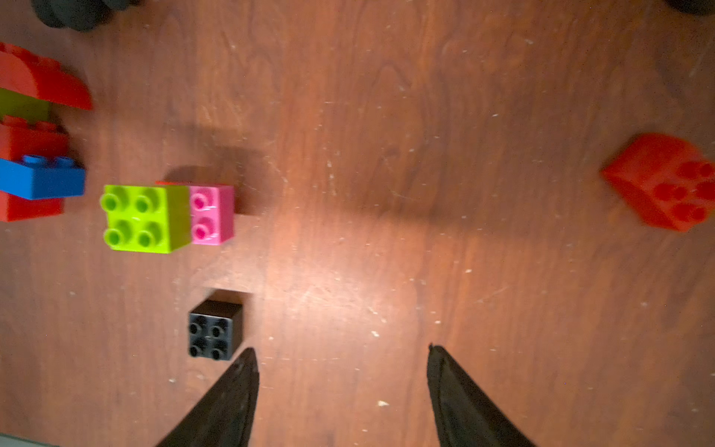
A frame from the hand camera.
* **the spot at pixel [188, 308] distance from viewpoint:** 19.6 centimeters.
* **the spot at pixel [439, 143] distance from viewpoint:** 16.7 centimeters.
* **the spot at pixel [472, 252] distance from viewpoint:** 17.7 centimeters.
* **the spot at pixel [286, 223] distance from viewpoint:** 18.1 centimeters.
